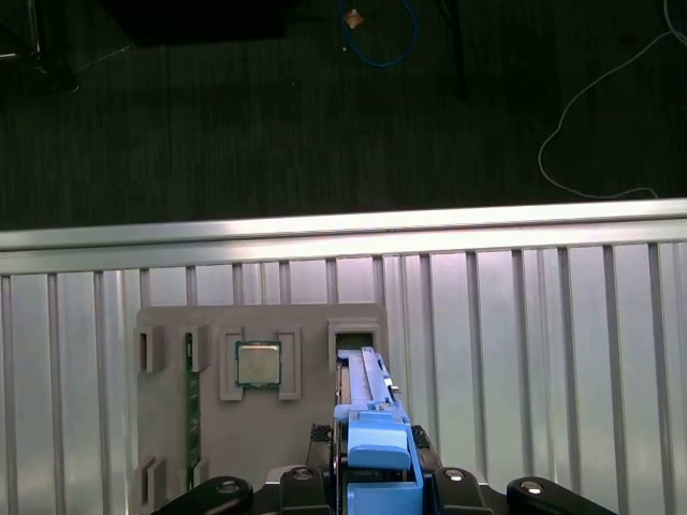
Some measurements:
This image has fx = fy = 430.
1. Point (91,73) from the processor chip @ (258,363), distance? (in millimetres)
1219
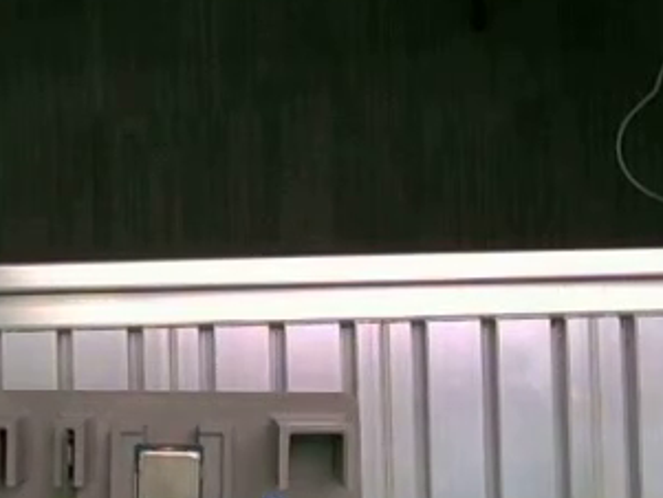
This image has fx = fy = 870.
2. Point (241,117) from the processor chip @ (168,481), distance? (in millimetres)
954
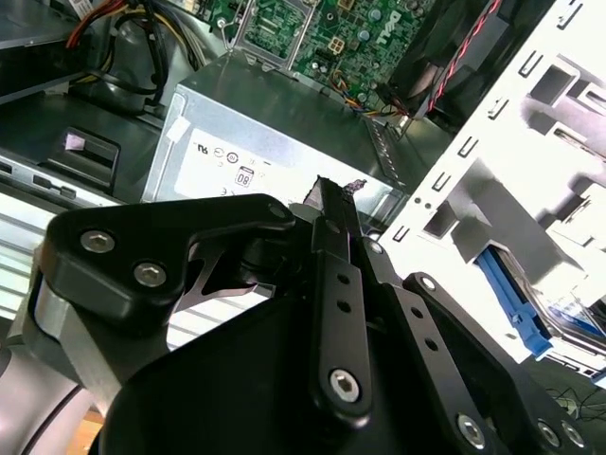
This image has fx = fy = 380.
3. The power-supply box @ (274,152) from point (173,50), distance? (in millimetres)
179
